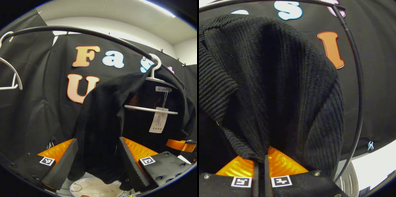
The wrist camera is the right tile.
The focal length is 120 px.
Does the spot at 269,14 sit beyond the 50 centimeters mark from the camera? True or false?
true
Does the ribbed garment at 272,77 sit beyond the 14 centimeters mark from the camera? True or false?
false
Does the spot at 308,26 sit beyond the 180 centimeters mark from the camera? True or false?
false
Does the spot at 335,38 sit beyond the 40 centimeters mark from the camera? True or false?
true
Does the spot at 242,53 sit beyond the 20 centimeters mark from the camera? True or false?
false
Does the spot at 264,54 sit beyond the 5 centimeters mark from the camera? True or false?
true
